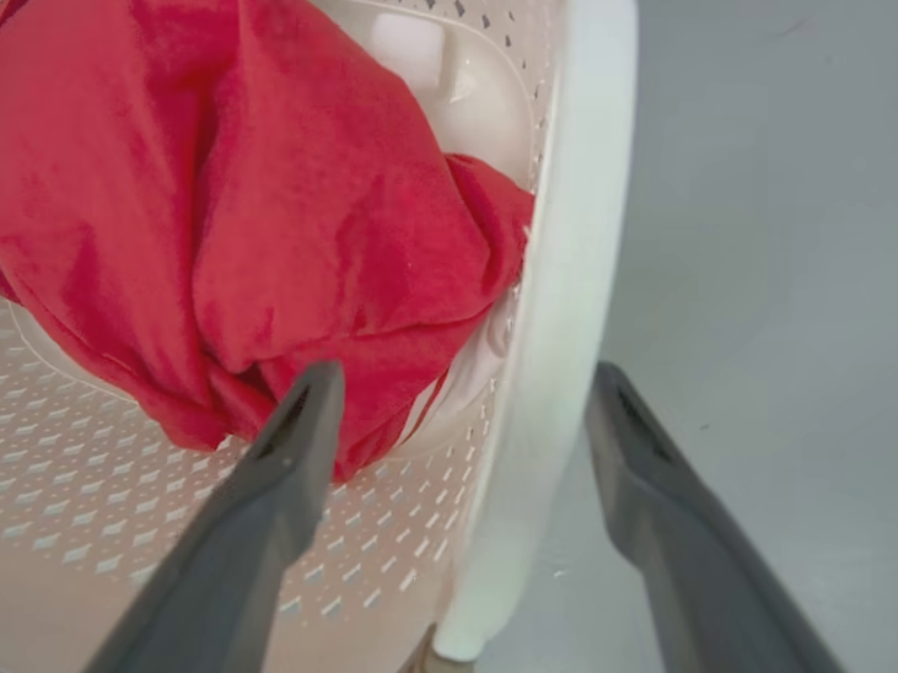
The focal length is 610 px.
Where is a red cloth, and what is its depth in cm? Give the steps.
Pixel: (199, 193)
Endpoints: (76, 360), (340, 30)
Span in pixels = sqrt((340 - 76)^2 + (360 - 30)^2) = 423 px
Real span ≈ 14.5 cm
Depth = focal length * real span / span in pixels = 610 * 14.5 / 423 = 20.9 cm
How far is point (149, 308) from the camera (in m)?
0.217
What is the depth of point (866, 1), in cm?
21.7
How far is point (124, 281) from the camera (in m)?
0.217
